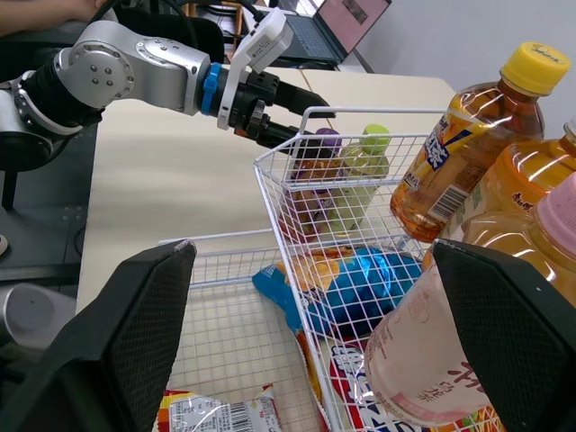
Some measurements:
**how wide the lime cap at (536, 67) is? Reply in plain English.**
To grasp the lime cap at (536, 67), the gripper must open about 1.1 in.

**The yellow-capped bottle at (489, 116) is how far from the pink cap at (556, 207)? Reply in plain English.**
The distance of the pink cap at (556, 207) from the yellow-capped bottle at (489, 116) is about 4.8 in.

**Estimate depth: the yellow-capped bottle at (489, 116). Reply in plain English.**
Seen from the camera, the yellow-capped bottle at (489, 116) lies at a depth of 8.5 in.

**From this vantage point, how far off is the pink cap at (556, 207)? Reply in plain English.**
The scene depth at the pink cap at (556, 207) is 4.5 in.

